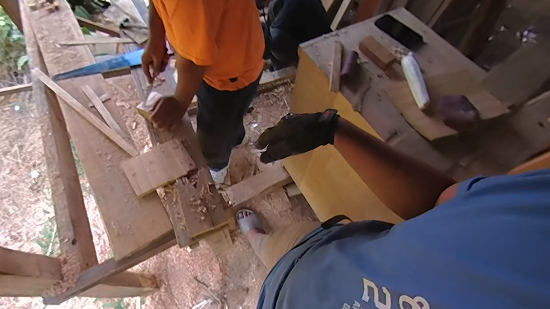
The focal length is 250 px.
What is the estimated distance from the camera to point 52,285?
63.8 cm

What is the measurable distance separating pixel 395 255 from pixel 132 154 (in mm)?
862

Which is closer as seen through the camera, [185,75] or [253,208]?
[185,75]

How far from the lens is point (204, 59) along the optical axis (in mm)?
667

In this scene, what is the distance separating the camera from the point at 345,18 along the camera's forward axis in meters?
2.439

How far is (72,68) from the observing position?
101.5cm

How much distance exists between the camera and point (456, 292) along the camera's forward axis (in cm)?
19.4

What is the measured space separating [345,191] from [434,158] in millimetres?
395

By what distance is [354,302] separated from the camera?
10.91 inches

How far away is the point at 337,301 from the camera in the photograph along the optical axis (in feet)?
0.970

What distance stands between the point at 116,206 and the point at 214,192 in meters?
0.296

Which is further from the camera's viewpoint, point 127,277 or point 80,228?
point 127,277

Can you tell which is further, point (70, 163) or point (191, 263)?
point (191, 263)

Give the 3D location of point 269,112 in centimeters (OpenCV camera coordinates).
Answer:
(-3.8, -31.1, 185.9)

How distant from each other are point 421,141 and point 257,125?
1272 millimetres

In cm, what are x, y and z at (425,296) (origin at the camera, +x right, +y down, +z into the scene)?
(12.8, 12.0, 21.1)

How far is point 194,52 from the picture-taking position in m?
0.659

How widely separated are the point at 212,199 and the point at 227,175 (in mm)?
764

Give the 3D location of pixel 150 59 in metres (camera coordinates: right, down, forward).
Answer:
(-0.429, -0.329, 0.860)

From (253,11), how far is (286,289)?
0.710 meters

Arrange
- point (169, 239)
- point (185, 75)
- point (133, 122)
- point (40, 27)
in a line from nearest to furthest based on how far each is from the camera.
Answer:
point (169, 239)
point (185, 75)
point (40, 27)
point (133, 122)

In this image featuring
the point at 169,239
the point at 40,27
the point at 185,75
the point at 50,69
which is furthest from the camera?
the point at 40,27

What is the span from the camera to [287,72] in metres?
1.886
